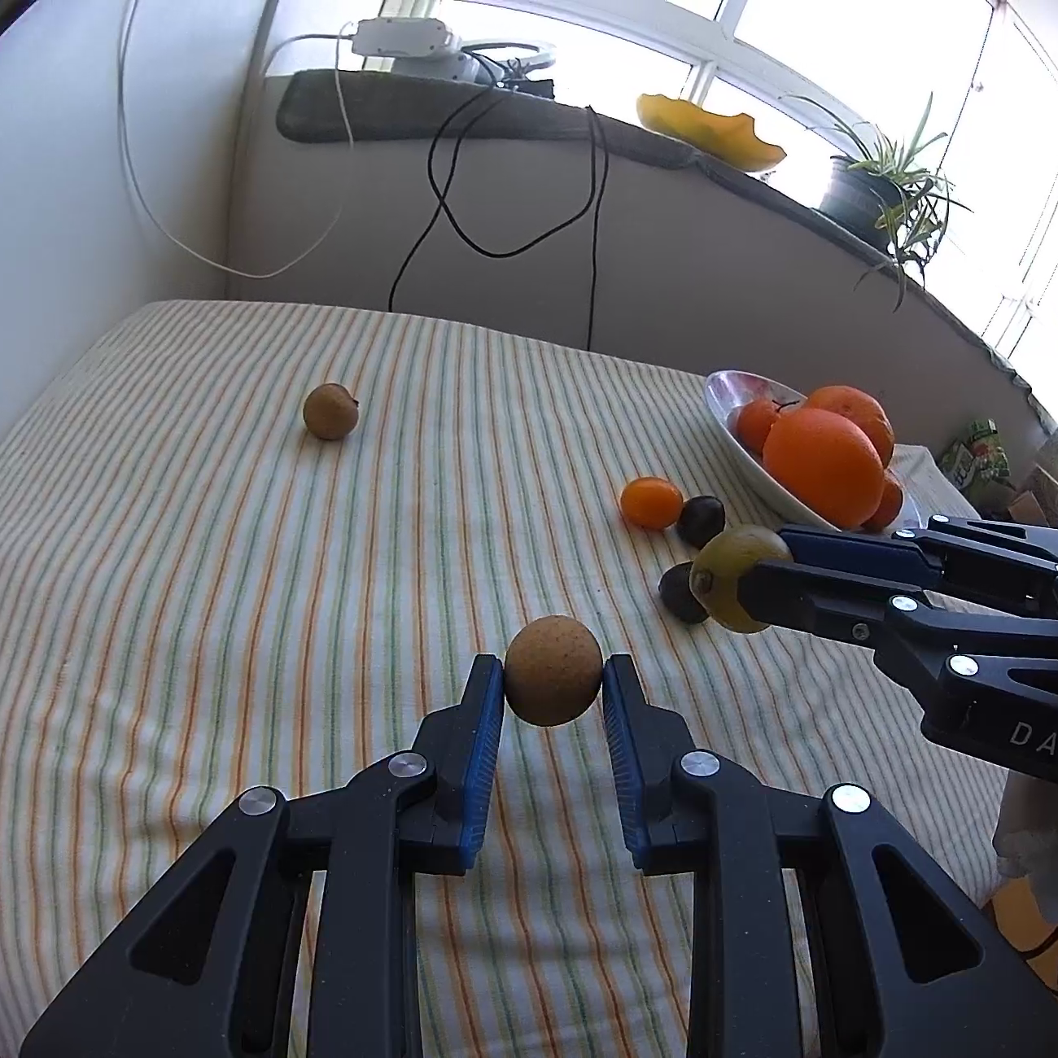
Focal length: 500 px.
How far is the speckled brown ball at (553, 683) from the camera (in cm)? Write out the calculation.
True span ≈ 2.8 cm
Edge pixels: (553, 615), (553, 726)
Span in pixels = 726 - 615 = 111 px
Depth = focal length · true span / span in pixels = 500 · 2.8 / 111 = 12.6 cm
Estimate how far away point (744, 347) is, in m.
0.568
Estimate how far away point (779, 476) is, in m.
0.255
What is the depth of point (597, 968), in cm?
9.6
